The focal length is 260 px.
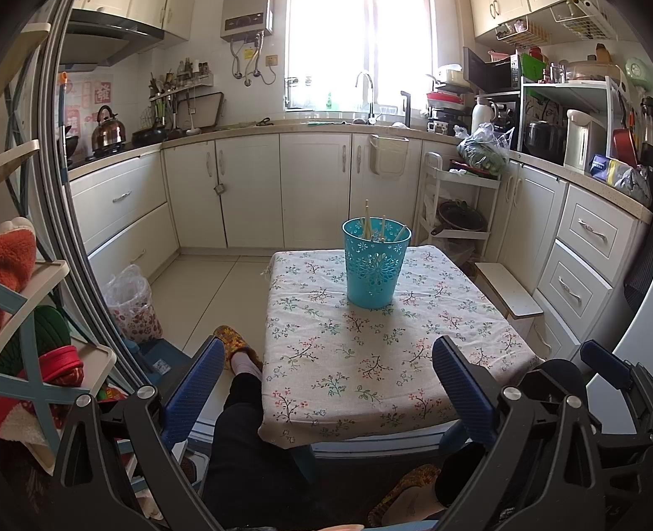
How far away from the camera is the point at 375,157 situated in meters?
1.141

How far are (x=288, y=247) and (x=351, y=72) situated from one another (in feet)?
4.390

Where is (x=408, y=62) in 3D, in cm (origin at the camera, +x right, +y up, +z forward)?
(60.6, 149.1, 138.9)

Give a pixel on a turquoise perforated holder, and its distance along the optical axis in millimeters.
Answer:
[375,264], 464 millimeters

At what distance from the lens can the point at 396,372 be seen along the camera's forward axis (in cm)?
38.1

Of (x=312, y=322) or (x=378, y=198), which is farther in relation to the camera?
(x=378, y=198)

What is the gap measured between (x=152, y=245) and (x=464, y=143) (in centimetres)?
173.8

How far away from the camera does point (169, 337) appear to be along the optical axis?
0.959 metres

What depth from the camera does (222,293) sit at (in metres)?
1.250

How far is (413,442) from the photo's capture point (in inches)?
24.48

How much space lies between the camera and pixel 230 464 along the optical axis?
9.93 inches

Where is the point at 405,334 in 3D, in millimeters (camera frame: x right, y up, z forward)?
(150, -129, 459)

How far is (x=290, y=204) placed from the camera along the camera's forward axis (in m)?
1.383

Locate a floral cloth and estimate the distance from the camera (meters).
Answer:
[370, 362], 0.400 meters

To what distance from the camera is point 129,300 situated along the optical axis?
755 mm

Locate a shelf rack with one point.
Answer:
[32,329]

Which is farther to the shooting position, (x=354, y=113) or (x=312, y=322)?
(x=354, y=113)

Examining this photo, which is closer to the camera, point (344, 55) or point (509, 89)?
point (509, 89)

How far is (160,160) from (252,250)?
32.04 inches

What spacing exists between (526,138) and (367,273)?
1.239m
